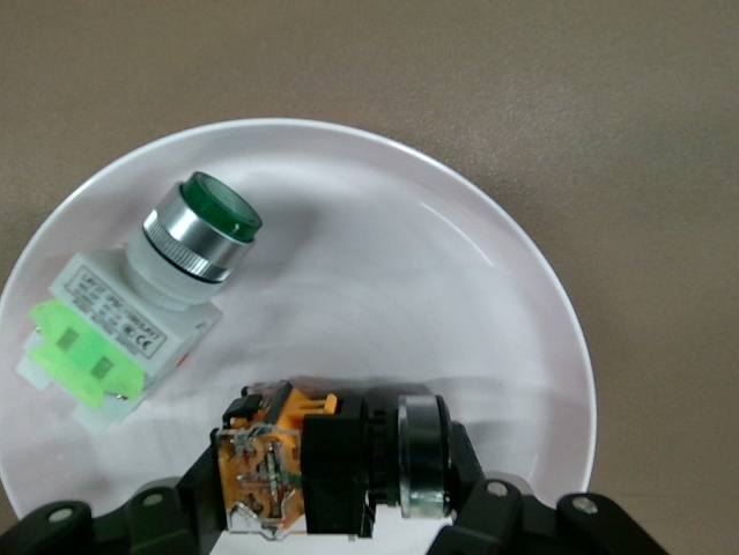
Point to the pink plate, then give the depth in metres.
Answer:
[462,301], 0.141 metres

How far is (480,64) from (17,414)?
18.0 centimetres

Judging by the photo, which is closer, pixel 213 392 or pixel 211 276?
pixel 211 276

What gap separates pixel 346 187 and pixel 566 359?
3.29 inches

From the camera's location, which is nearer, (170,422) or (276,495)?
(276,495)

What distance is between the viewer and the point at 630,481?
0.505 feet

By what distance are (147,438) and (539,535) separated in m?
0.129

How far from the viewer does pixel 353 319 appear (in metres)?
0.146

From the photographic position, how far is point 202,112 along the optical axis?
13.8 centimetres

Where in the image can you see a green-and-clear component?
(143,305)

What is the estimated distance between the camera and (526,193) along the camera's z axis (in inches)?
5.42

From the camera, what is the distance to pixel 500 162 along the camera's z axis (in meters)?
0.136

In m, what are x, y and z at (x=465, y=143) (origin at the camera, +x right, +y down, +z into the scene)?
(0.029, -0.041, 0.136)

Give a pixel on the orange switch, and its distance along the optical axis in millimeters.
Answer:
(312, 464), 124 millimeters

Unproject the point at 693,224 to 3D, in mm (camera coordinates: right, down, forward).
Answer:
(100, -16, 137)

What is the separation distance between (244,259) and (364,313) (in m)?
0.042

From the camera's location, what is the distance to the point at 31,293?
131mm

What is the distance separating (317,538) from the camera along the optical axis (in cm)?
16.1

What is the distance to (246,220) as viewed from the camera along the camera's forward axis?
0.404ft
